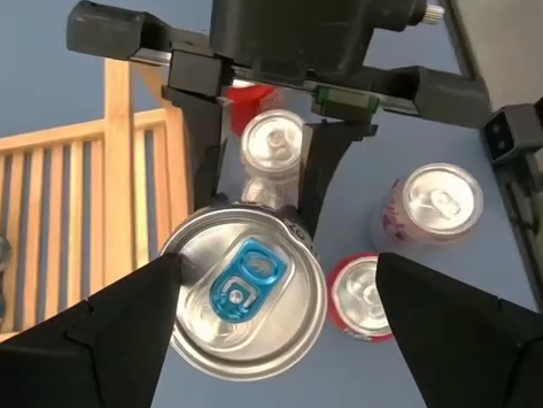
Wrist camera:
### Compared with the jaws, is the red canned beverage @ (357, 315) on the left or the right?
right

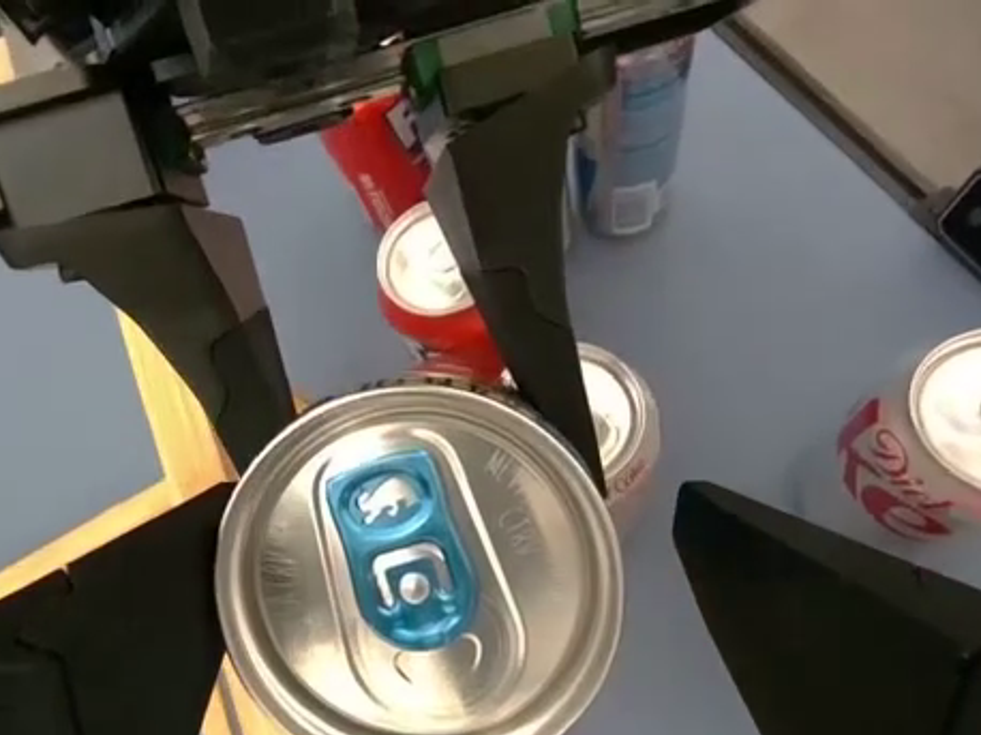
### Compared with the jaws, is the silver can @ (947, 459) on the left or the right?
right

